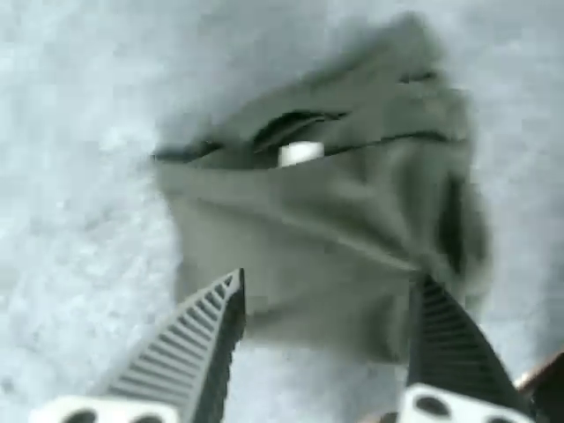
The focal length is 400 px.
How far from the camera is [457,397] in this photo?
7.3 centimetres

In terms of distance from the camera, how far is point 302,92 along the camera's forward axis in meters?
0.192

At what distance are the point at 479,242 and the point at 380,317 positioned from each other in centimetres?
6.8

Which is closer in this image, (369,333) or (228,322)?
(228,322)

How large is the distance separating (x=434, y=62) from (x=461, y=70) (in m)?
0.013

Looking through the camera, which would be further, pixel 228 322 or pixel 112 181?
pixel 112 181

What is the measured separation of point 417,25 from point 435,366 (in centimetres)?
15.1

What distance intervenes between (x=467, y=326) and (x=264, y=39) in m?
0.143

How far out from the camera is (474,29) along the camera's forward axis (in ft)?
0.585

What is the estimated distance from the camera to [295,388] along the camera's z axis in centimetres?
27.6

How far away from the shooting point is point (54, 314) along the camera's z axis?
25.7 cm

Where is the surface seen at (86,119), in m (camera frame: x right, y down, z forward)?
(-0.093, -0.045, 0.201)

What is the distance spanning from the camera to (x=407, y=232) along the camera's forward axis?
0.208 metres

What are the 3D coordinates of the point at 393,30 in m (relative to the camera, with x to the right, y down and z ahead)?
(0.054, -0.080, 0.180)

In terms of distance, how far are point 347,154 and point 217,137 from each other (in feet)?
0.214

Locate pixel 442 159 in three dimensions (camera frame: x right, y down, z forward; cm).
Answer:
(8.4, -2.4, 19.8)

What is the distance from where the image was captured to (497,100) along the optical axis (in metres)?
0.191

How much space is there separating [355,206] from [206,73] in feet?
0.319

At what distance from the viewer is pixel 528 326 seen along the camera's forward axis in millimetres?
251

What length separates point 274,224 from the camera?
0.212m
